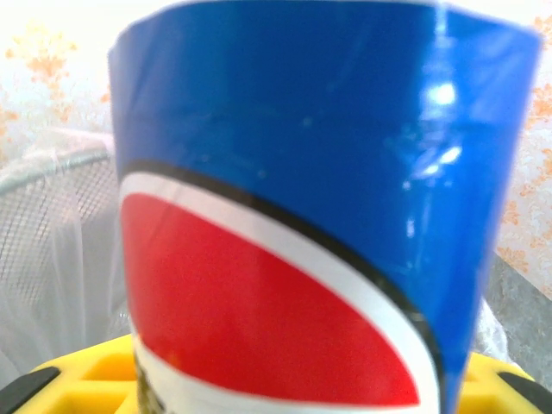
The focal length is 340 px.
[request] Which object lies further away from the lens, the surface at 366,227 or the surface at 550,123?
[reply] It would be the surface at 550,123.
